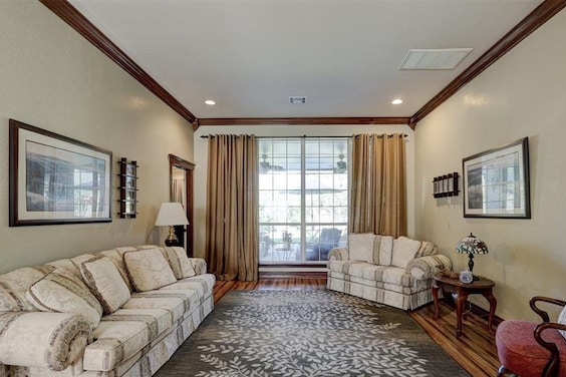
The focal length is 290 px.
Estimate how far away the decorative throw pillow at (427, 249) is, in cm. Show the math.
Edge pixels: (417, 251), (437, 251)
Actual size ≈ 28.3 cm
Apparent size = 437 − 417 = 20 px
Distance from the camera = focal length × actual size ÷ apparent size = 290 × 28.3 ÷ 20 = 410.4 cm
